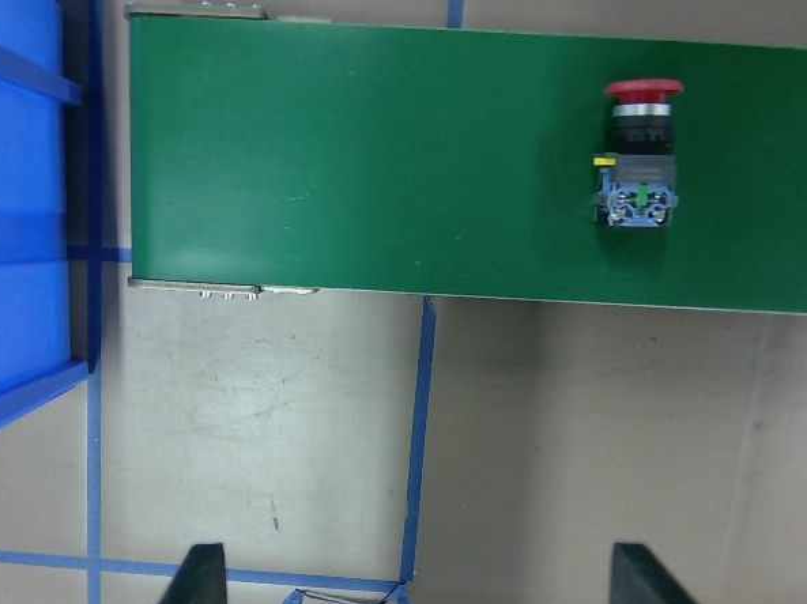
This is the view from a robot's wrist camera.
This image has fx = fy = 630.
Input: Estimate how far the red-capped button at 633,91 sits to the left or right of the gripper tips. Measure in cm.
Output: Maybe 12.8 centimetres right.
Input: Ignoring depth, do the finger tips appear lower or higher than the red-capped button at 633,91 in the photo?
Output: In the photo, the finger tips appear lower than the red-capped button at 633,91.
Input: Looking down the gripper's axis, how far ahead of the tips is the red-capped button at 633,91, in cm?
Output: Around 20.8 centimetres forward.
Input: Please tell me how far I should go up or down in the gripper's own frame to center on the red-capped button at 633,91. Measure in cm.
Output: Move 16.6 centimetres up.
